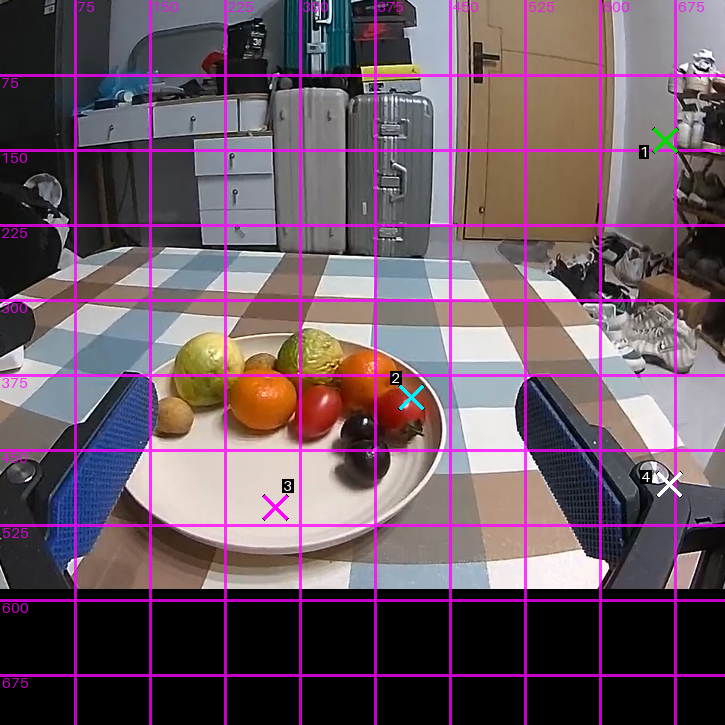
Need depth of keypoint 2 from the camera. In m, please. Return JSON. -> {"result_m": 0.261}
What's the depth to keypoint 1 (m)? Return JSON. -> {"result_m": 1.694}
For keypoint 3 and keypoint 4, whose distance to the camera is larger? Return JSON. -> {"result": "keypoint 3"}
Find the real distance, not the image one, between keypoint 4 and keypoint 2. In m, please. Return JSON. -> {"result_m": 0.202}
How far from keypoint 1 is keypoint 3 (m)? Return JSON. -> {"result_m": 2.324}
